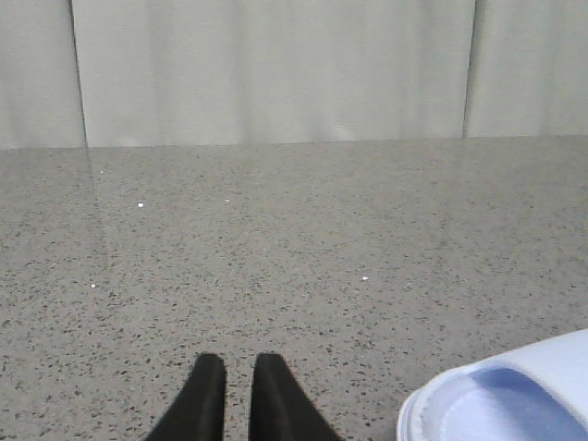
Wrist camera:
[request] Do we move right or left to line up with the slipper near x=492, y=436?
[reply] The slipper near x=492, y=436? right.
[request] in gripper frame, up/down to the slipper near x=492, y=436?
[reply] Should be 0.058 m down.
